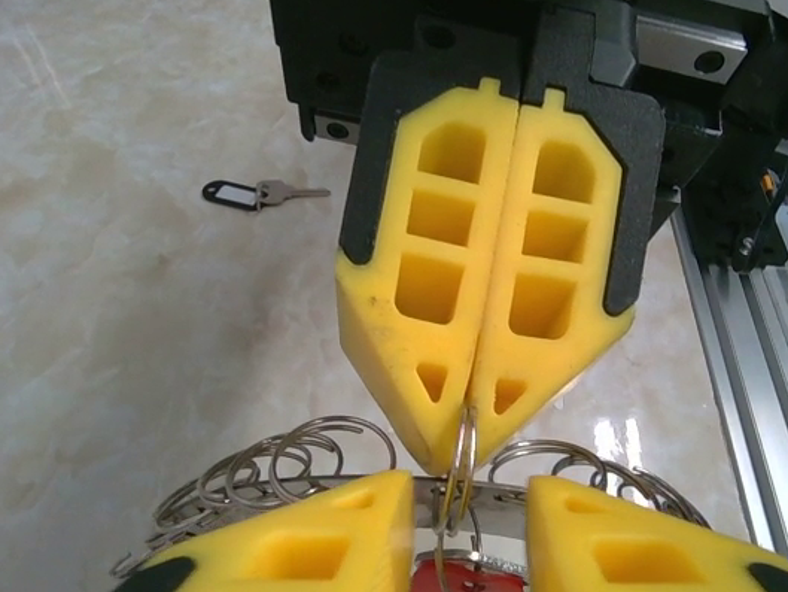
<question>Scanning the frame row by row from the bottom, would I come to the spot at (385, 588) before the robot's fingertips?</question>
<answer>Yes.</answer>
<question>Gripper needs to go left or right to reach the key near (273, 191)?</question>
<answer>Pretty sure it's left.</answer>
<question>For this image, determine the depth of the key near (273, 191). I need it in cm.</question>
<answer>I'd estimate 42.8 cm.</answer>
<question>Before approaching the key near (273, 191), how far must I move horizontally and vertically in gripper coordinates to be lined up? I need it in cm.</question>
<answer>It's 14.5 cm left and 5.1 cm down.</answer>
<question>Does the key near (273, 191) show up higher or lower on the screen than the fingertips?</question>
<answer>In the picture, the key near (273, 191) appears higher than the fingertips.</answer>
